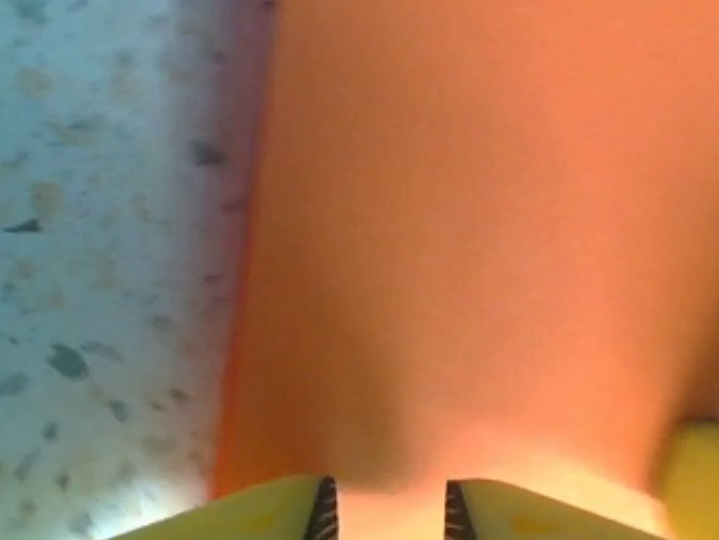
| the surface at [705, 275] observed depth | 9.7 centimetres. |
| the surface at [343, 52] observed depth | 7.8 centimetres. |
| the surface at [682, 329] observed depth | 9.9 centimetres. |
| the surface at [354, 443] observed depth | 9.4 centimetres. |
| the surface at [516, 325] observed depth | 9.1 centimetres. |
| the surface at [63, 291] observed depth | 8.4 centimetres. |
